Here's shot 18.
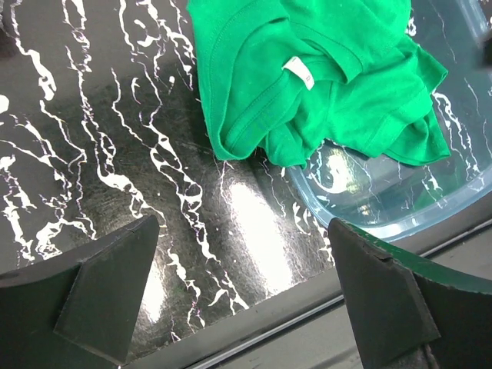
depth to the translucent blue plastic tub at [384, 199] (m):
0.355
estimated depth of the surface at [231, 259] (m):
0.319
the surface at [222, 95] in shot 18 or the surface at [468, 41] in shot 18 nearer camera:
surface at [222, 95] in shot 18
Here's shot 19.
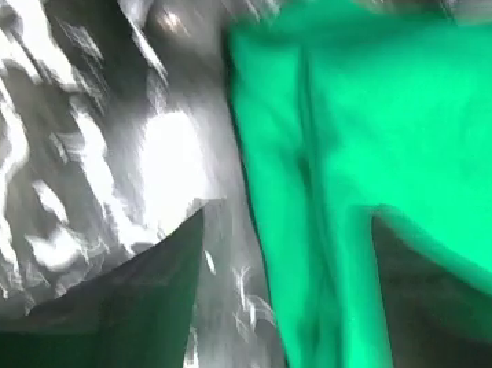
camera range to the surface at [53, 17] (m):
0.184
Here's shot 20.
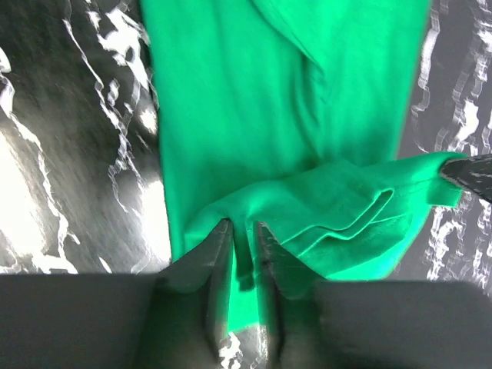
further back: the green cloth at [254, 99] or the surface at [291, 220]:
green cloth at [254, 99]
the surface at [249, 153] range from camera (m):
0.214
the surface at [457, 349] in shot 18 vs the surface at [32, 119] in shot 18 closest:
surface at [457, 349] in shot 18
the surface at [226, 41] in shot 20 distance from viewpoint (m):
0.187
